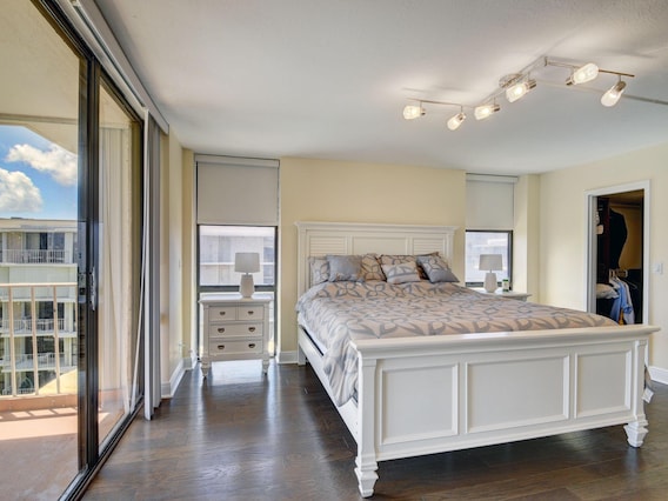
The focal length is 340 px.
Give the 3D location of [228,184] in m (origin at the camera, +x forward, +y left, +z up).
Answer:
(3.96, 1.21, 0.77)

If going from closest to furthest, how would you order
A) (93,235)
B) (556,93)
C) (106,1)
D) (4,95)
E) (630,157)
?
(4,95), (106,1), (93,235), (556,93), (630,157)

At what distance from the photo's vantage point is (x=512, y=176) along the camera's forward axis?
484cm

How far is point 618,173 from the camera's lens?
3.72 m

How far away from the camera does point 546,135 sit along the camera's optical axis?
10.4 ft

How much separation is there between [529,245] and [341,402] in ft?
13.2

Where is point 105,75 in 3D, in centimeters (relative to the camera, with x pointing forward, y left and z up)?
(197, 130, 100)

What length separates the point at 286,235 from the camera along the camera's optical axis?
393cm

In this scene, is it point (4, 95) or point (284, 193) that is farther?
point (284, 193)

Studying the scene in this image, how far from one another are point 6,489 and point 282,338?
2.60m

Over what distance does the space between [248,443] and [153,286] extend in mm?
1326

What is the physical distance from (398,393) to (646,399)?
1.76 metres

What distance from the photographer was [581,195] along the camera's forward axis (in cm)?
413

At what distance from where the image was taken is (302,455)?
2.06 m

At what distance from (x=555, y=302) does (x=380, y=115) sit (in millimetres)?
3613

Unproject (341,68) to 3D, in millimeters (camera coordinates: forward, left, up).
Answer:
(2050, -47, 1089)

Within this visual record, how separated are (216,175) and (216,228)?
609 mm

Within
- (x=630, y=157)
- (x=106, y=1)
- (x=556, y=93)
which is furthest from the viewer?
(x=630, y=157)

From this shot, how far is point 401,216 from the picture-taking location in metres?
4.25

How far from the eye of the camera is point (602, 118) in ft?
8.99

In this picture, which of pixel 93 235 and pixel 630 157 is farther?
pixel 630 157

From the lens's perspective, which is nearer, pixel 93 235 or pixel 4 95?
pixel 4 95

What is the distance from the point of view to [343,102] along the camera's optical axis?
99.1 inches
